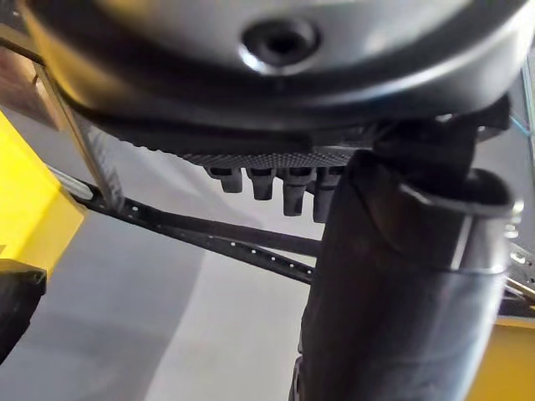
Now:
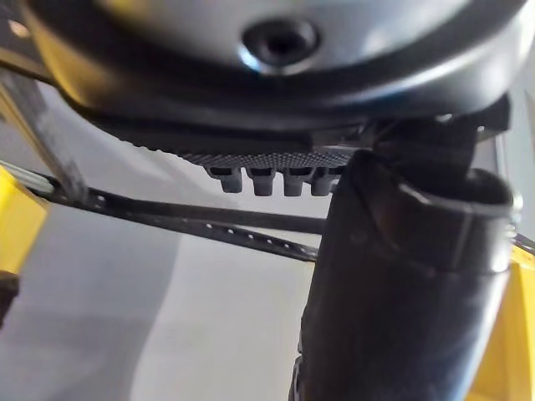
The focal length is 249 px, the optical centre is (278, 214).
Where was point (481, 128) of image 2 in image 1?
on the gripper
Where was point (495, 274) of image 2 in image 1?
on the gripper
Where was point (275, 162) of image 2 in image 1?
on the gripper
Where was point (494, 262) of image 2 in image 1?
on the gripper
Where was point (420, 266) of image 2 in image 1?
on the gripper
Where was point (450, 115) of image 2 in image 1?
on the gripper
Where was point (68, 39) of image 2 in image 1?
on the gripper
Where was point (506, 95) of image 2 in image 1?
on the gripper
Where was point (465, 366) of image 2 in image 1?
on the gripper
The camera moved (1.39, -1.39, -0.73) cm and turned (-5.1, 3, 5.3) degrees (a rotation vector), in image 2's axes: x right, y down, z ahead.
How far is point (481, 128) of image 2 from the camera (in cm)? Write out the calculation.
In image 1: it moves with the camera, so can't triangulate
Estimated depth ≈ 5.3 cm
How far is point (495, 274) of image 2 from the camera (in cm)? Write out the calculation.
In image 1: it moves with the camera, so can't triangulate
Estimated depth ≈ 5.0 cm
